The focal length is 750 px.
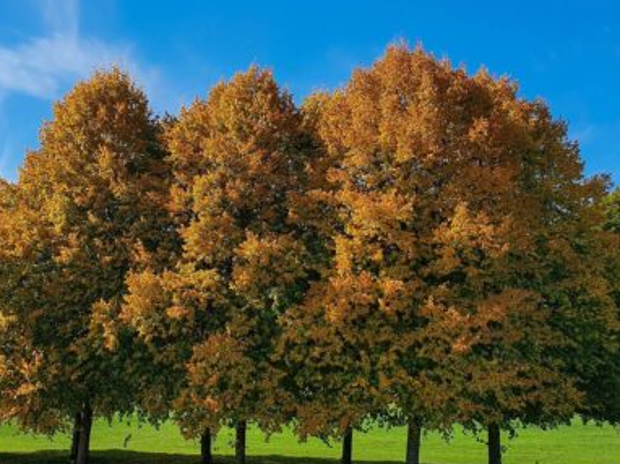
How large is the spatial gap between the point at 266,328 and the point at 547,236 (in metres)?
10.6

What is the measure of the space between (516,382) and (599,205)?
352 inches

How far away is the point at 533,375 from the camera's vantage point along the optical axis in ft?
88.5

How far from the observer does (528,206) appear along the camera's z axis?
2795 cm

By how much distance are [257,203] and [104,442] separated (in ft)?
88.1

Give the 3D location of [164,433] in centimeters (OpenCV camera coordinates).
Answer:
(-1040, 1443, 5313)

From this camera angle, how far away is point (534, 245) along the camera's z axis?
28.0m

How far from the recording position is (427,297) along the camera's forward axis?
2592cm

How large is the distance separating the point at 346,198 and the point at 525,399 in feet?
30.6

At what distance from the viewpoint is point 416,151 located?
87.6 ft

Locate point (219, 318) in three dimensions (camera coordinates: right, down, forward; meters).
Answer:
(-3.29, 3.15, 27.13)

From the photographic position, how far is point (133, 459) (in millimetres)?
37525

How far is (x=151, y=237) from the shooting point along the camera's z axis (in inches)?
1150

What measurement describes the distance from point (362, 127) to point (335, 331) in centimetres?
763

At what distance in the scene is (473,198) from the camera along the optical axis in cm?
2669

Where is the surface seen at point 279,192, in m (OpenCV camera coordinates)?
(-1.18, -1.53, 28.69)

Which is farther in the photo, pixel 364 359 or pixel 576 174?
pixel 576 174

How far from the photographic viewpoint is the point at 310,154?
98.7 feet

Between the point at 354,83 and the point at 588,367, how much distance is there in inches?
550
